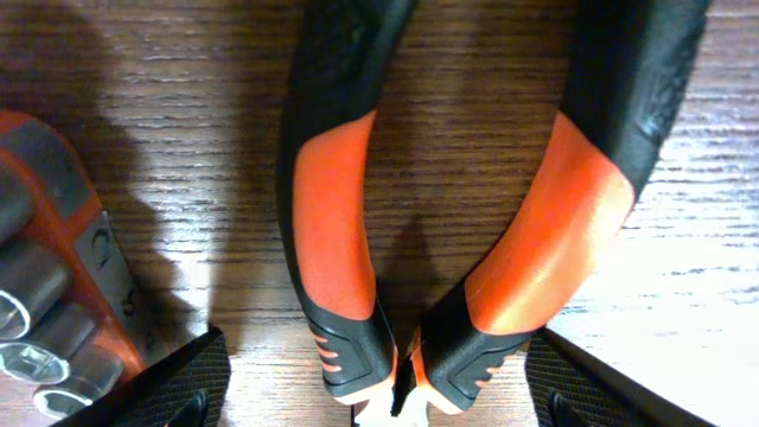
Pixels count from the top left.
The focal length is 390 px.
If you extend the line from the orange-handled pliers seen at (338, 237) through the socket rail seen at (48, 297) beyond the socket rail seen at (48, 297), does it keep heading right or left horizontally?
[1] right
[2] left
[2] left
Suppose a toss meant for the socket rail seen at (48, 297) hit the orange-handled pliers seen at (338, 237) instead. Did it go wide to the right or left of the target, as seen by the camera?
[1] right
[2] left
[1] right
